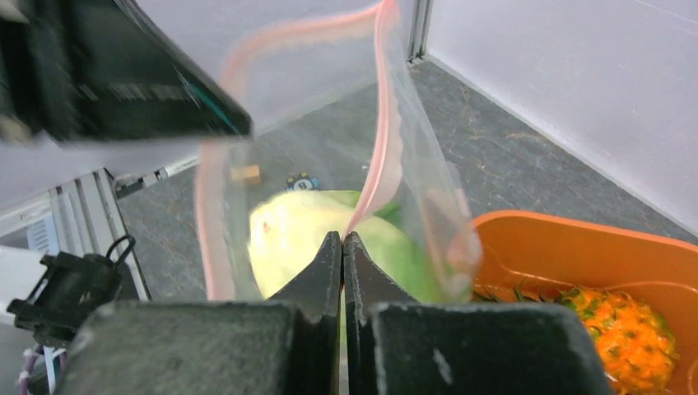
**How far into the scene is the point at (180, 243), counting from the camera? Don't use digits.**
fifty-three centimetres

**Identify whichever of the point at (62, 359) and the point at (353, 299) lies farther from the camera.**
the point at (62, 359)

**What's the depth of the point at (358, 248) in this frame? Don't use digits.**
twelve centimetres

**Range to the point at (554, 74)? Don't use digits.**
sixty-two centimetres

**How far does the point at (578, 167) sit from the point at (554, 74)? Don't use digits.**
seventeen centimetres

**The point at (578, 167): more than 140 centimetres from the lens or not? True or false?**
false

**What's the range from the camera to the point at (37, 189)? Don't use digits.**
fifty-nine centimetres

